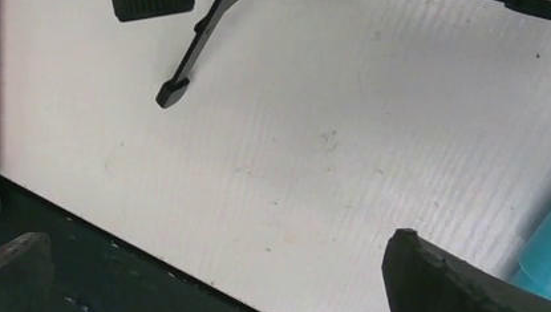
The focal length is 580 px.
How far back from point 15,268 is point 325,130 along the optical axis? Use a full sentence.
The camera's distance to point 325,130 is greater than its distance to point 15,268 by 0.184 metres.

How far back from point 475,137 is point 329,282 along the optical axis? Use a full sentence.
The camera's distance to point 329,282 is greater than its distance to point 475,137 by 0.047 metres.

I'd like to know the distance between point 357,214 and point 446,153. Use a full sentence.
The estimated distance from point 446,153 to point 357,214 is 0.055 metres.

